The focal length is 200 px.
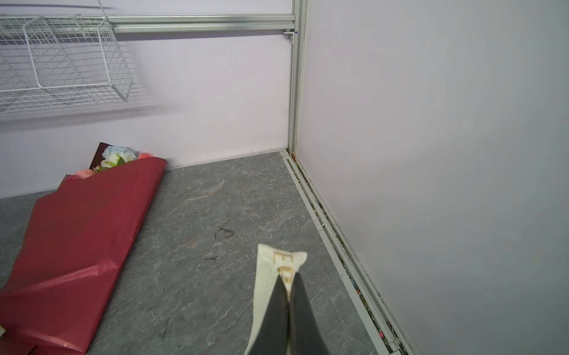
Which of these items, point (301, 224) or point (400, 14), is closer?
point (400, 14)

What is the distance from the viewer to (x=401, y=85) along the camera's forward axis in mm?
330

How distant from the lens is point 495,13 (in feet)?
0.691

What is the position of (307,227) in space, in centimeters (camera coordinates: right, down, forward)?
(5.4, 14.1, 53.0)

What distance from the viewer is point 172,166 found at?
69.3 centimetres

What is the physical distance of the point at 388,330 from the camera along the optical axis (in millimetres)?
406

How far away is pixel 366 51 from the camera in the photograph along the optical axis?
0.384m

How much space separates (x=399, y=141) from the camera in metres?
0.351

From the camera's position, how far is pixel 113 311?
37.7 centimetres

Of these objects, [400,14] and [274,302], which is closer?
[274,302]

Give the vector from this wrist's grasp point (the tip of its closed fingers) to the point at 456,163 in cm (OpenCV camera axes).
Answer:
(23.2, -6.0, 17.8)

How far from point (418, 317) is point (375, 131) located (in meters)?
0.341

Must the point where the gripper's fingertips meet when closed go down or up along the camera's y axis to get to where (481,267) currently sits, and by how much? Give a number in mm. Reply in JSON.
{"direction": "down", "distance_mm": 71}

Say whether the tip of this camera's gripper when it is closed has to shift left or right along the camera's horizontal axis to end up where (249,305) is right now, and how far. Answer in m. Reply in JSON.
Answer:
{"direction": "left", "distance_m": 0.074}

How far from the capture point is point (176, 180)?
0.640 metres

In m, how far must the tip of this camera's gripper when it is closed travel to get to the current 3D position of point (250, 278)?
0.384

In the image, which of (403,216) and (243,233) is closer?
(403,216)

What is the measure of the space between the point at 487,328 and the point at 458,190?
0.584ft

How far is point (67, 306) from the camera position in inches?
13.64

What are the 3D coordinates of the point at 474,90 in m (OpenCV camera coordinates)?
(0.225, -0.090, 0.240)

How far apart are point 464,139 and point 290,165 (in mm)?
531

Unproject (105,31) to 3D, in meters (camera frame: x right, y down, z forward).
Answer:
(-0.404, -0.288, 0.441)

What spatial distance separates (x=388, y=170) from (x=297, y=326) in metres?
0.377

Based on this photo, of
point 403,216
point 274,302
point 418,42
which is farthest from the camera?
point 403,216

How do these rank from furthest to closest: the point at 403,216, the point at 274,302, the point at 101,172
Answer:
the point at 101,172 > the point at 403,216 > the point at 274,302

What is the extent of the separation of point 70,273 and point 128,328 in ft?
0.485

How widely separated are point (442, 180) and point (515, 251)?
0.104 meters
